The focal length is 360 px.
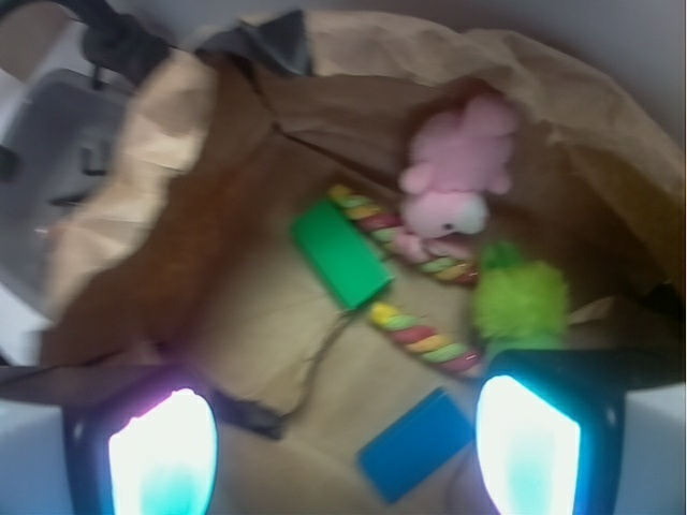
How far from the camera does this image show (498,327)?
173mm

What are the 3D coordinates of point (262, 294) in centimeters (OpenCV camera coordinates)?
(-4.1, 2.0, 22.5)

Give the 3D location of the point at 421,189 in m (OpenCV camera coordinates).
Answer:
(0.047, -0.036, 0.173)

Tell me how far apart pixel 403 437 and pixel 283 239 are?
0.453 ft

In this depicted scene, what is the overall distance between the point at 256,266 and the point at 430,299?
0.367 ft

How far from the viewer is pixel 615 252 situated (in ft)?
0.64

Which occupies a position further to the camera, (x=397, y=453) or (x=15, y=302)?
(x=15, y=302)

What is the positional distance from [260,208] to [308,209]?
38mm

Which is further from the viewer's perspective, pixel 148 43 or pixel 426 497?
pixel 148 43

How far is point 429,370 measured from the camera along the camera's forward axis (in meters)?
0.21

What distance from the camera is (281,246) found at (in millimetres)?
230

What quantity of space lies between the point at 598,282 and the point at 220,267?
230mm

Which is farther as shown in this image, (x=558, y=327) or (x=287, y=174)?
(x=287, y=174)

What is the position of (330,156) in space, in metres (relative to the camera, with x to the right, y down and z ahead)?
(0.002, -0.070, 0.231)

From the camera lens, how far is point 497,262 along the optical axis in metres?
0.19

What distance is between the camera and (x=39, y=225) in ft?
0.97

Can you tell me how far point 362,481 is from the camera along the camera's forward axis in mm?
198

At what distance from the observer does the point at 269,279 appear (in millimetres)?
227

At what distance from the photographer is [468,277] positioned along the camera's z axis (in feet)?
0.69

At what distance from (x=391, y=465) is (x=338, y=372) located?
2.31 inches

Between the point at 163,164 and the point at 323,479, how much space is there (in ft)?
0.61
